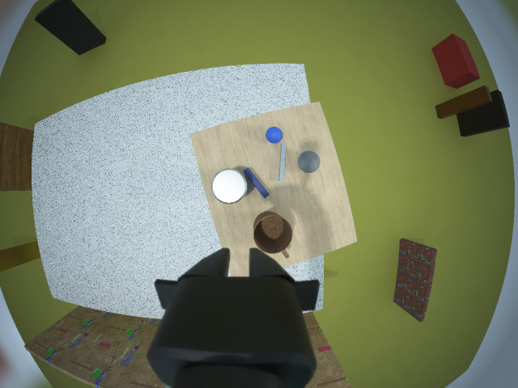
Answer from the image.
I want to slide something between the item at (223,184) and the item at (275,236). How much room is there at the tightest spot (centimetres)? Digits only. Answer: 5.8
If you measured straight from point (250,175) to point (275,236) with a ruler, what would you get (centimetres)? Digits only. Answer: 17.3
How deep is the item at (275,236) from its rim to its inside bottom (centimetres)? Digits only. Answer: 10.1
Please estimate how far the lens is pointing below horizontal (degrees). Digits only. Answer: 87
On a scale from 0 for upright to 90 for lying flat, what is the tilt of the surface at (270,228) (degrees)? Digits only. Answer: 90
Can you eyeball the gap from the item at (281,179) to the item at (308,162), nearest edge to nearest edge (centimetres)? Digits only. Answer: 3.2
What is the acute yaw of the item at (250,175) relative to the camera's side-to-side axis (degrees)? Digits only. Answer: 52
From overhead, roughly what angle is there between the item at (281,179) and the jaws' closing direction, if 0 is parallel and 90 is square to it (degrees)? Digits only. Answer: 85
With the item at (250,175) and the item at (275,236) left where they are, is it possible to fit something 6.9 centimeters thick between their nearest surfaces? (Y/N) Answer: N
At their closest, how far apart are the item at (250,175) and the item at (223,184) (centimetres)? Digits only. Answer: 0.7
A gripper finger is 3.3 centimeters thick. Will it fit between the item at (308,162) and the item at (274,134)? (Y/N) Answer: Y
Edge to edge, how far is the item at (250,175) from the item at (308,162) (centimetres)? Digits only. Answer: 10.1
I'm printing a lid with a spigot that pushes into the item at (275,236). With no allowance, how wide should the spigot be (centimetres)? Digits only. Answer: 8.2
